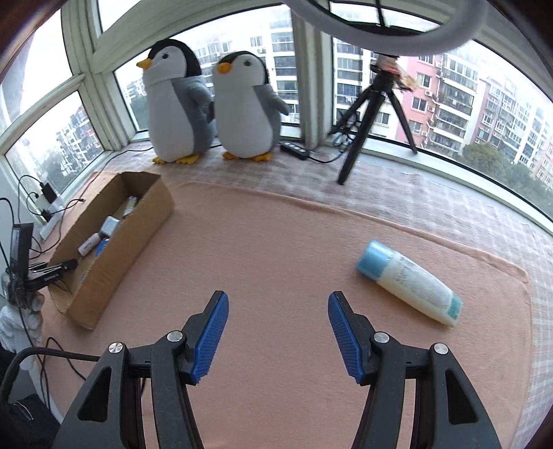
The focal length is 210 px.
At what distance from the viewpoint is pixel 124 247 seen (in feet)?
0.81

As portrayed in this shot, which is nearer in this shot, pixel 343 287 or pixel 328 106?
pixel 343 287

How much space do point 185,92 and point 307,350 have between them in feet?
1.56

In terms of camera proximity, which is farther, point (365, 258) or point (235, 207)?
point (235, 207)

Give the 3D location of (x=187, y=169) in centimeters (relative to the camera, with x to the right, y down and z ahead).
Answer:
(-19.2, -15.1, 41.1)

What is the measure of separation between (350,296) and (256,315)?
0.339ft

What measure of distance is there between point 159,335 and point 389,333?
0.848 feet

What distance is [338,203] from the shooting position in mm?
303

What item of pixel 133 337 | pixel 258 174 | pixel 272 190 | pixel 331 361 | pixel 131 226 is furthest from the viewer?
pixel 258 174

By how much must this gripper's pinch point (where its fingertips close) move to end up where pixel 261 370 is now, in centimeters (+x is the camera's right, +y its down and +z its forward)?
(-1.7, 9.2, 5.2)

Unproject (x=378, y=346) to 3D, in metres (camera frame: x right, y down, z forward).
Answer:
(0.039, 0.041, 0.068)

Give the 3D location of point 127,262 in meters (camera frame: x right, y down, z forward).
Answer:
(-0.223, 0.033, 0.258)

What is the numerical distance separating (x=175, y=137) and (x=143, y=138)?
13.33 inches

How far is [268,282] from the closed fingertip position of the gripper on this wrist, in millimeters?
111

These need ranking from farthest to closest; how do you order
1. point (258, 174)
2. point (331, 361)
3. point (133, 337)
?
1. point (258, 174)
2. point (133, 337)
3. point (331, 361)

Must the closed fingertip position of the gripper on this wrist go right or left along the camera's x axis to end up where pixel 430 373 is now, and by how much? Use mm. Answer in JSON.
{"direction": "right", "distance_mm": 54}

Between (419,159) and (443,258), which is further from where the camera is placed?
(419,159)

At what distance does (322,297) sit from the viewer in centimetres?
22.2

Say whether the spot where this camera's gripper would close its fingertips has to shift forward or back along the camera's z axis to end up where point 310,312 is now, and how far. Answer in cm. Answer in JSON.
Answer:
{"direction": "forward", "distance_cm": 8.4}

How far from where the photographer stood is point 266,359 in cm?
18.8

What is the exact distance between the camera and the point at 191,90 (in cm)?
32.3

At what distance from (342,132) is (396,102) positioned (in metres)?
0.14

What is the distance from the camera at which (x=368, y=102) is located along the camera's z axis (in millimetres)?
245

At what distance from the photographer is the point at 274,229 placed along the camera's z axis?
28.4cm

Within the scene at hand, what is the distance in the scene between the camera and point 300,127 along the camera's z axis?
15.26 inches

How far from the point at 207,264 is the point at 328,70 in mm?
380

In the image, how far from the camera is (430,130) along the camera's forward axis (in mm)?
305
